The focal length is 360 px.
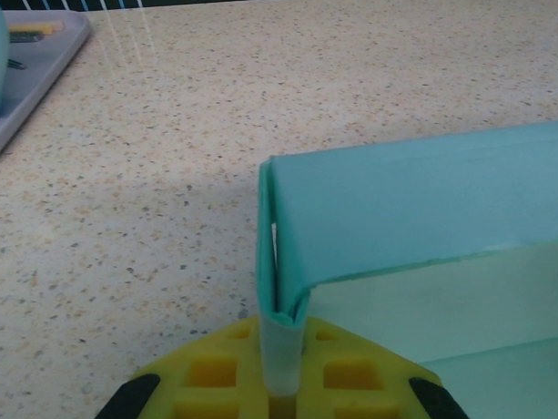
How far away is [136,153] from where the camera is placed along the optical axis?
8.83 inches

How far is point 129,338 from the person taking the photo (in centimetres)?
15.1

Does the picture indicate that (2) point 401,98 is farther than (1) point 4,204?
Yes

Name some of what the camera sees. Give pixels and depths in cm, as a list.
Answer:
- teal paper box (415, 209): 5.9 cm

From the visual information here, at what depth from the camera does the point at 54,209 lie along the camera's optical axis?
0.196 meters

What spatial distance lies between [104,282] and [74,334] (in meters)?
0.025

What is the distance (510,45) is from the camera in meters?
0.307

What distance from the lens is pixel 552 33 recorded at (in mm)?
319

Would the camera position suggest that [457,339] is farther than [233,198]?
No

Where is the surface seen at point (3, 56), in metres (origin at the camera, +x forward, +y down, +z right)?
(0.201, -0.088, -0.158)

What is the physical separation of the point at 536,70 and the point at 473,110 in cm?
8.7

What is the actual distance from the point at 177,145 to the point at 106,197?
0.181ft

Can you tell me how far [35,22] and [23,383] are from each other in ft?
1.092

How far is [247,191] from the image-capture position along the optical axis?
0.664 ft

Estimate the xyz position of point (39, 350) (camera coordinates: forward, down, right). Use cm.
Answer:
(14.8, 5.9, -10.1)

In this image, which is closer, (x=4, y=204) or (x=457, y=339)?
(x=457, y=339)

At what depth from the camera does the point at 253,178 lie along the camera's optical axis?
0.686ft

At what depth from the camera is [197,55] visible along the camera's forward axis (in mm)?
302
